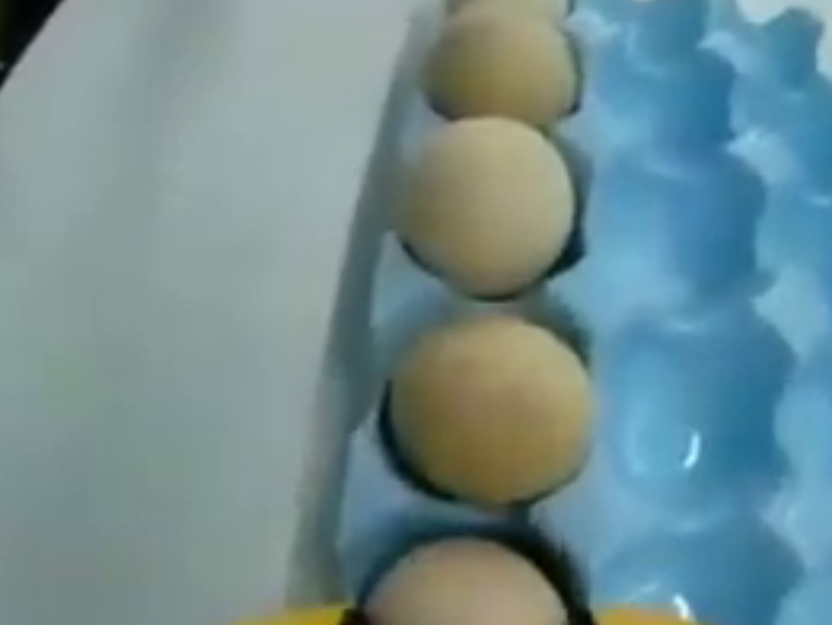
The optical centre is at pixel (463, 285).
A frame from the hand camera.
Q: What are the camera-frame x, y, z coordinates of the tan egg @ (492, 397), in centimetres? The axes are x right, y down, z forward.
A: (0.4, 1.8, 12.0)
